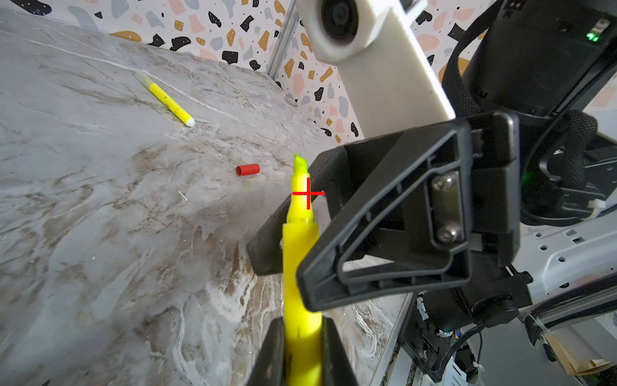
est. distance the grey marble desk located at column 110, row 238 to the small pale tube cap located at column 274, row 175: 25.2 cm
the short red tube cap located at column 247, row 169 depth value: 37.5 cm
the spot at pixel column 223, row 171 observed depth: 35.9 cm
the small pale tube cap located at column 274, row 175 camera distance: 42.1 cm
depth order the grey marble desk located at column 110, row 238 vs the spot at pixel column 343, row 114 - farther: the spot at pixel column 343, row 114
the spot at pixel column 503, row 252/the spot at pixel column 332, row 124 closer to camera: the spot at pixel column 503, row 252
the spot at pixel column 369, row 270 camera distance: 8.6 cm
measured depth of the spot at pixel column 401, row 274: 8.7 cm
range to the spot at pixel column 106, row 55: 40.3 cm
